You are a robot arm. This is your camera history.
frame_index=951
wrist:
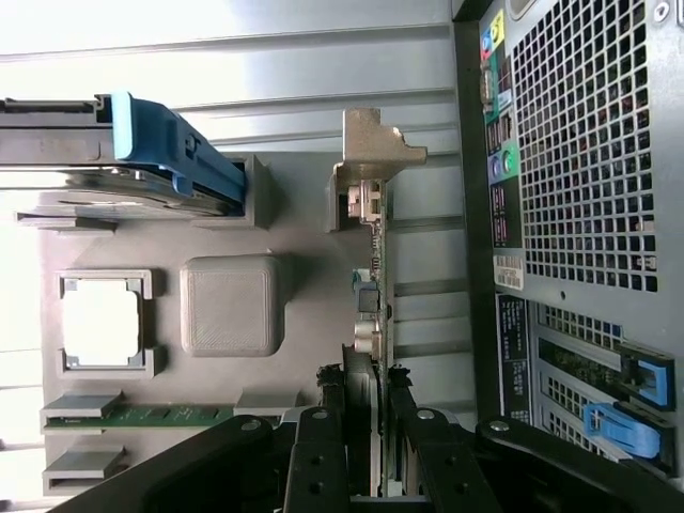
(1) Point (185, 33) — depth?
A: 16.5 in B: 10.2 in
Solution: B
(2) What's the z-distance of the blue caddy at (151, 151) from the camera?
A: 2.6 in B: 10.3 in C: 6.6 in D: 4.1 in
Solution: D
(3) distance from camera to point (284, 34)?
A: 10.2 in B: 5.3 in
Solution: A
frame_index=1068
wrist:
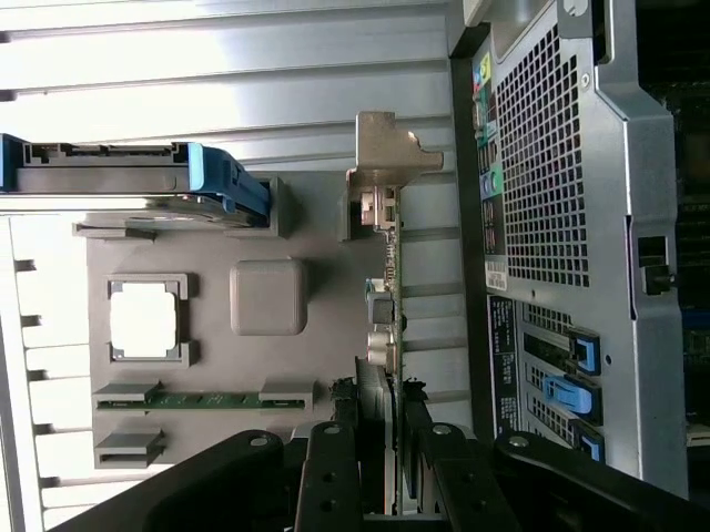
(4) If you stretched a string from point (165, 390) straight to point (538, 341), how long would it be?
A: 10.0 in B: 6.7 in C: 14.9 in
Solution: A
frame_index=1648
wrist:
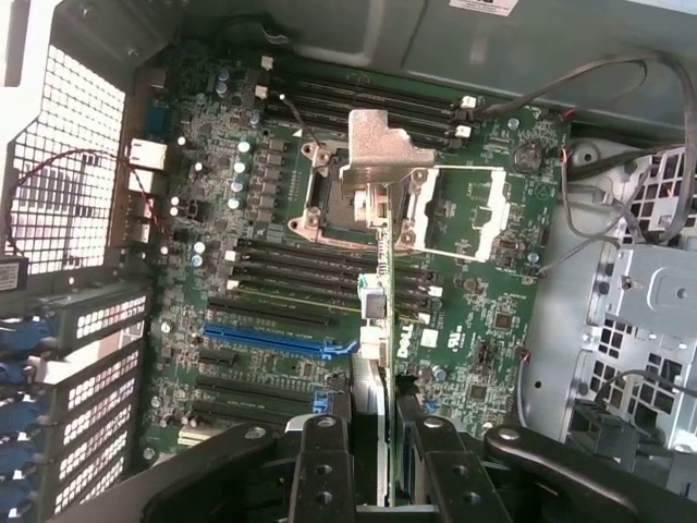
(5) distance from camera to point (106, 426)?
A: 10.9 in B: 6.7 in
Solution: A
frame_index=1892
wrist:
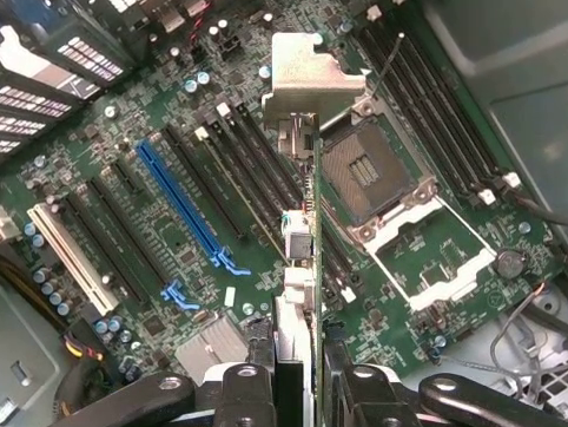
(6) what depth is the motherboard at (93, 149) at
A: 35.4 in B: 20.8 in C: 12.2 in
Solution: C
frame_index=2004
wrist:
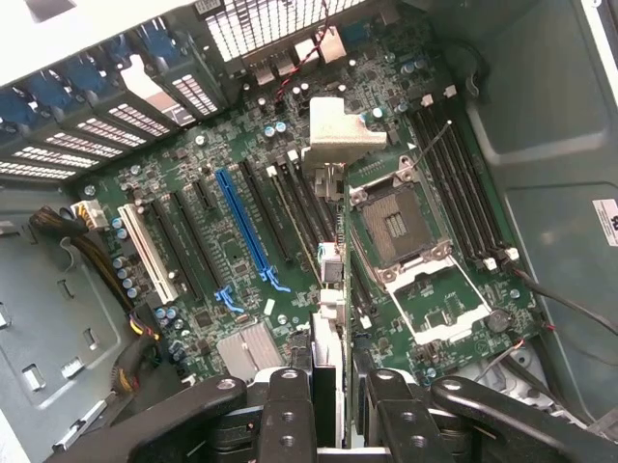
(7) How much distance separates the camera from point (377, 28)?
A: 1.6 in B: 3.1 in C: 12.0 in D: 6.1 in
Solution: C
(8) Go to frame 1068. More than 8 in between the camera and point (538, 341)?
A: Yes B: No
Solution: A
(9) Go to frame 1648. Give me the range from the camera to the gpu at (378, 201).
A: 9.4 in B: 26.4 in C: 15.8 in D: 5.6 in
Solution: D
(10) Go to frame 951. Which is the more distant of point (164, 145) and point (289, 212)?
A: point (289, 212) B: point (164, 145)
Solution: A
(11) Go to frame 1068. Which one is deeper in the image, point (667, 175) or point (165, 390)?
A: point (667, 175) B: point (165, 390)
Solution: B
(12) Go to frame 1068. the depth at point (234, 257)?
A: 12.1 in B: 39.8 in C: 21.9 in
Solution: A
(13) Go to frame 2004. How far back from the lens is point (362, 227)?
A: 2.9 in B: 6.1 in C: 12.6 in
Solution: C
